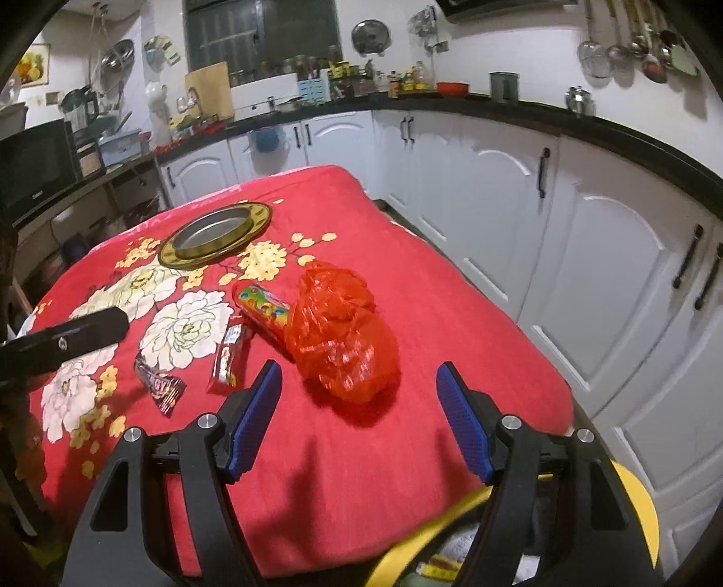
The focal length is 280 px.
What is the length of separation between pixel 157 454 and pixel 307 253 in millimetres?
263

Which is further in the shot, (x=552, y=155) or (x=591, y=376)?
(x=591, y=376)

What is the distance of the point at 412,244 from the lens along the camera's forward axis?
29.6cm

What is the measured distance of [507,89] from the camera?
29.35 inches

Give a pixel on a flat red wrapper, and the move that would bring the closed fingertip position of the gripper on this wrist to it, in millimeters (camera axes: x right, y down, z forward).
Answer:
(230, 355), offset (-91, 4, 46)

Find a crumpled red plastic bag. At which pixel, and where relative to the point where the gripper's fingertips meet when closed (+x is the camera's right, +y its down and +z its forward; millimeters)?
(339, 337), offset (-12, -15, 21)

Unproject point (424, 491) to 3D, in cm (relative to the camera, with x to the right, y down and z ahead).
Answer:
(3.6, 10.8, 12.4)

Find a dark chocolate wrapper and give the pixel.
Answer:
[160, 381]

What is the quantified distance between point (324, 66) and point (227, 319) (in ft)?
6.865

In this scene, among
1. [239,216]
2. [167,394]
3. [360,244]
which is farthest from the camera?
[239,216]

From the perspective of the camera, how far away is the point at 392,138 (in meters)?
1.226

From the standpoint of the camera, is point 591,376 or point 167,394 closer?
point 167,394

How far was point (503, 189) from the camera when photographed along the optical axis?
0.658m

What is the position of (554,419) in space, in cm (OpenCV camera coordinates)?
(14.5, 9.1, 15.3)

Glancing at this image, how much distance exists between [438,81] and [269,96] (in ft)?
3.823

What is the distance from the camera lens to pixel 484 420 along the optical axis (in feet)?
0.253

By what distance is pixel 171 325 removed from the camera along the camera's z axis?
0.237m

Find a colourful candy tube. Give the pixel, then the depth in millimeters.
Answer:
(262, 309), 205 millimeters

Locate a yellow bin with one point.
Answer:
[645, 517]

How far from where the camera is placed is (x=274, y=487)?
127mm

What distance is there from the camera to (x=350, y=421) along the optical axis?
0.158 metres

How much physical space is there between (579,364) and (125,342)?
2.874ft
